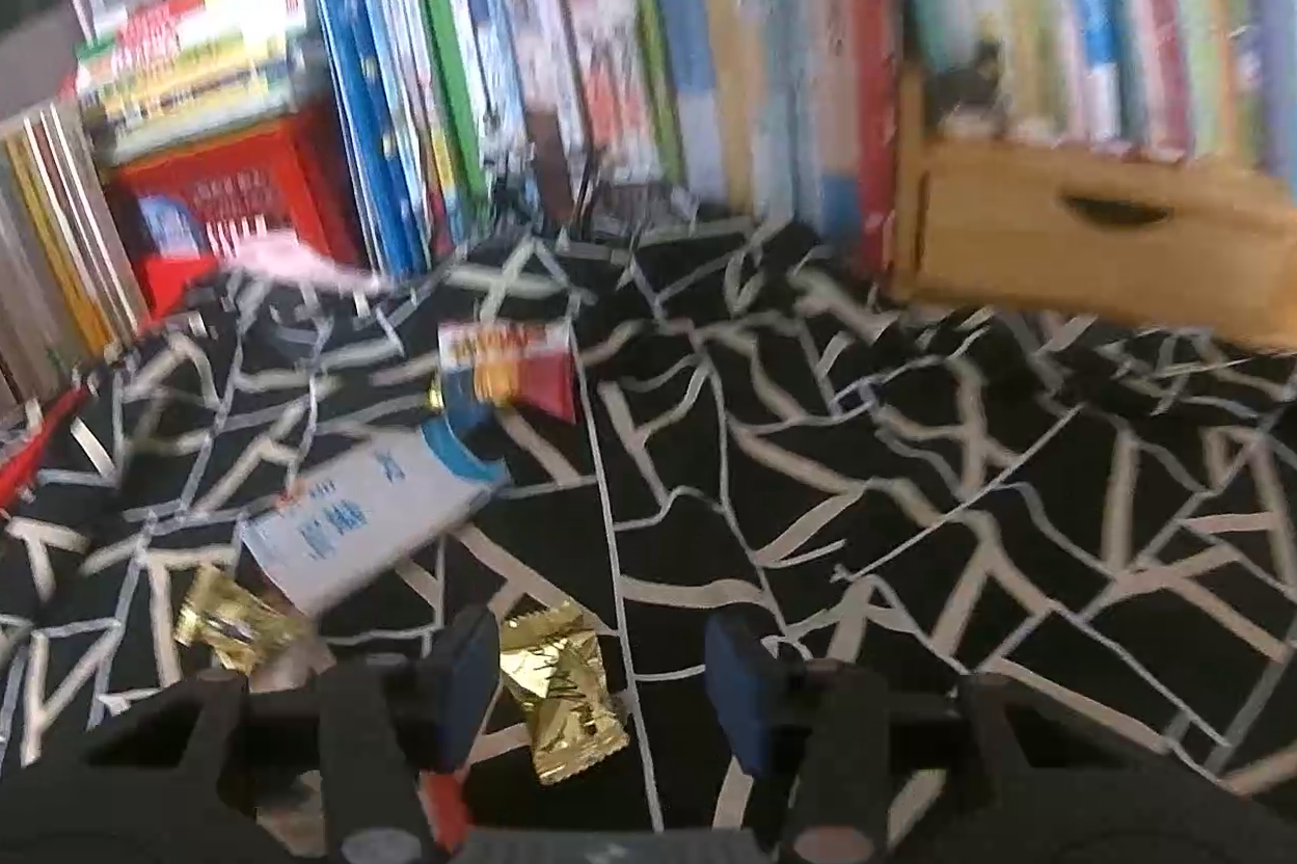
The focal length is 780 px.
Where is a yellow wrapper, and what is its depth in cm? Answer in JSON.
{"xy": [546, 656], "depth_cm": 27.5}
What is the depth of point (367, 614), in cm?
31.4
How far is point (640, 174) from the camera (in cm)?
46.4
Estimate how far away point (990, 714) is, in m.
0.07
